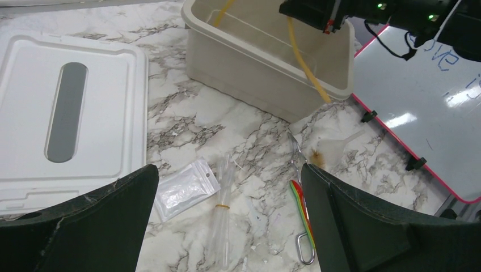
Rotate this picture by 180°. Which side is the white lid at (74, 79) on relative to the brown brush at (316, 158), left or right? Right.
Between the brown brush at (316, 158) and the white lid at (74, 79), which has the larger pixel column number, counting from the image's left edge: the brown brush at (316, 158) or the white lid at (74, 79)? The brown brush.
Suppose the wrist-camera picture is spun 180 degrees. Of the brown brush at (316, 158) or the white lid at (74, 79), which ends up closer to the image's top? The brown brush.
Sliding a ruler held flat across the picture from its bottom edge upward, which of the white lid at (74, 79) or the brown brush at (316, 158) does the ruler reach first? The brown brush.
